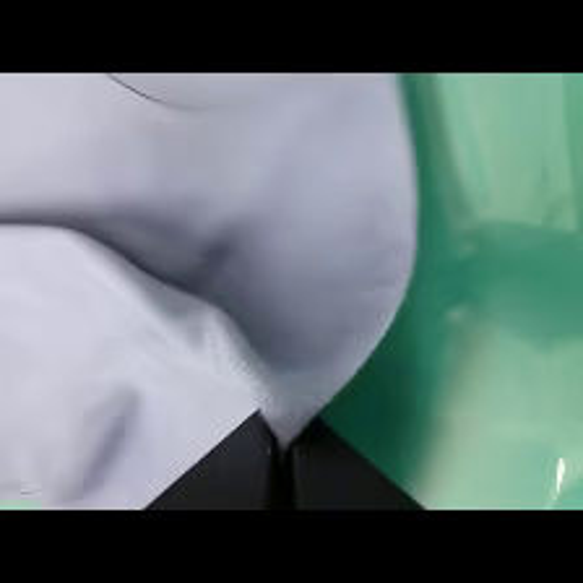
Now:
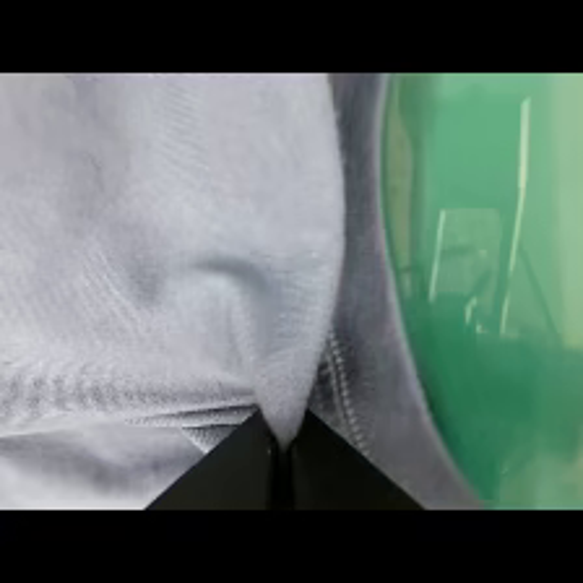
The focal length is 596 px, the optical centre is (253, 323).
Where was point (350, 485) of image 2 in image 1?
on the gripper
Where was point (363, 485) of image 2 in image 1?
on the gripper
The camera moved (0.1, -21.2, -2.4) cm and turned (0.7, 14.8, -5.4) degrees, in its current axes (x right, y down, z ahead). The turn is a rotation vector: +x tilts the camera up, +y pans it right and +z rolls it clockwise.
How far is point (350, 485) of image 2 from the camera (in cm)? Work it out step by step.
Match in image 1: it moves with the camera, so can't triangulate
Depth ≈ 11.1 cm
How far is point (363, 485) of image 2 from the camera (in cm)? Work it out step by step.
Match in image 1: it moves with the camera, so can't triangulate
Depth ≈ 11.0 cm
